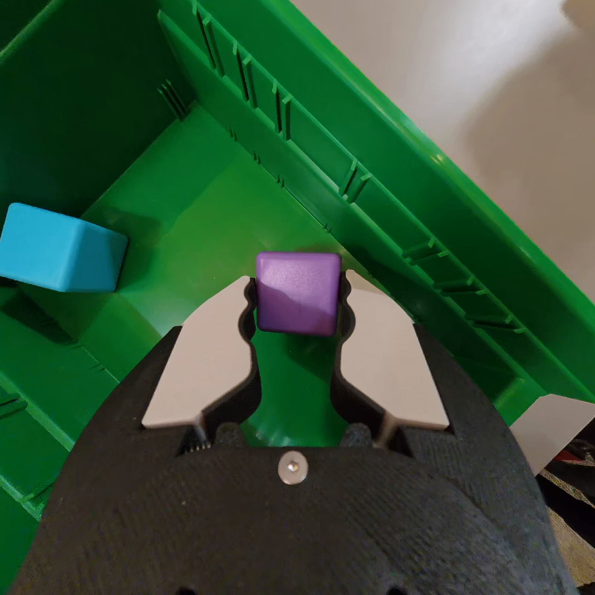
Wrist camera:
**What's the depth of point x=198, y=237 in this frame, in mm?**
That's 179 millimeters.

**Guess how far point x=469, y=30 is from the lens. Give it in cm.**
It's about 18.1 centimeters away.

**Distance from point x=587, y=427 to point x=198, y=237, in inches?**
About 16.4 inches apart.

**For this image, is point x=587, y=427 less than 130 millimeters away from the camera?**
no

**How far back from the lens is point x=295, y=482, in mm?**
It's 49 millimeters away.

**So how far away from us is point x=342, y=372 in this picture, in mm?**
About 74 millimeters.

